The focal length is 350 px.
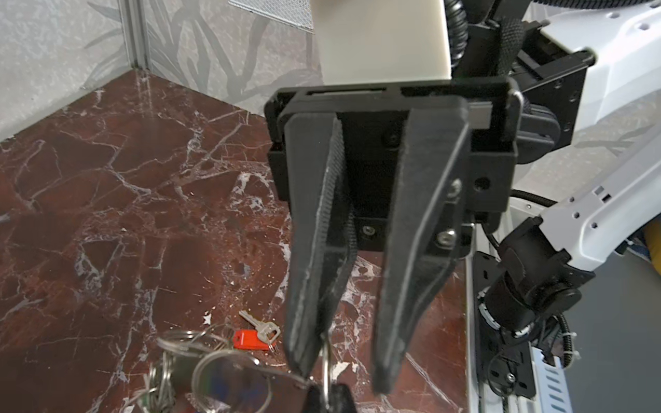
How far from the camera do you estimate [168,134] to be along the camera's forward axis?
0.60m

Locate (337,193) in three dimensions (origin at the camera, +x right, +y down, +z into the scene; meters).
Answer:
(0.003, -0.005, 0.133)

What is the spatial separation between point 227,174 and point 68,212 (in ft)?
0.70

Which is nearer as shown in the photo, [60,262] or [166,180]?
[60,262]

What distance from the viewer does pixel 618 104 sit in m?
0.23

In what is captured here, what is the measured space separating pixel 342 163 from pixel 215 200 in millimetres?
425

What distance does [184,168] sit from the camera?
0.55 metres

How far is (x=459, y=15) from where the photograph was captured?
0.17 m

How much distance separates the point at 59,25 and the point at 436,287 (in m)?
0.74

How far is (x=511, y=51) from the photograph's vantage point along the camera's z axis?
19.7 cm

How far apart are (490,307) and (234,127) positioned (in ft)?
1.67

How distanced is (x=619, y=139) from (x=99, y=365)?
0.83 metres

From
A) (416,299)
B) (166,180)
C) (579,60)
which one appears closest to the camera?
(416,299)

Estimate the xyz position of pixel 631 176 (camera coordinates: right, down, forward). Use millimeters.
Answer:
(283, -27, 330)

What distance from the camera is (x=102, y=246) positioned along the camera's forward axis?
1.416 ft

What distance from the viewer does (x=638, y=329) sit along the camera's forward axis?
1.754 feet

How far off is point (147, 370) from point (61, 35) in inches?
22.17

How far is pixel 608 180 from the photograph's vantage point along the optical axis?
0.34 metres

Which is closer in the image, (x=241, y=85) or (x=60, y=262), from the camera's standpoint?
(x=60, y=262)

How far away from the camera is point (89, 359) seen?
34.6cm

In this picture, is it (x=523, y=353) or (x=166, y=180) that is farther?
(x=166, y=180)

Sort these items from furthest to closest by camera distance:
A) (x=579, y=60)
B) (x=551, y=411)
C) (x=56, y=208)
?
(x=56, y=208) > (x=551, y=411) > (x=579, y=60)

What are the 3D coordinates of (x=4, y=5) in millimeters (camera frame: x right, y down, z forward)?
(-469, -270, 500)
